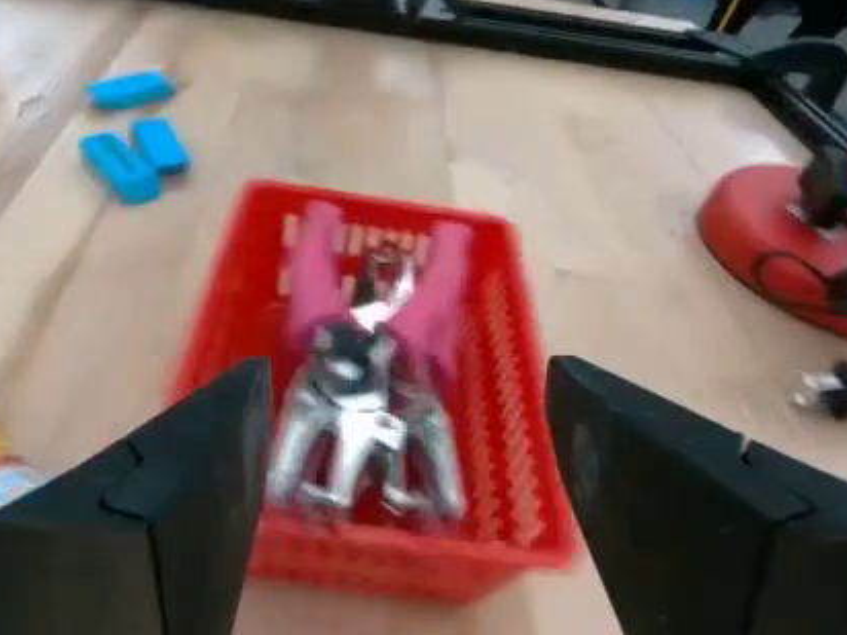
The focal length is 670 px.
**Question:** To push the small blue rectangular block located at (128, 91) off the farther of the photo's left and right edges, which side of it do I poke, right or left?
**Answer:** left

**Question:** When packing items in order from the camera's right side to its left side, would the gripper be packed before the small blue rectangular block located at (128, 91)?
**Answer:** yes

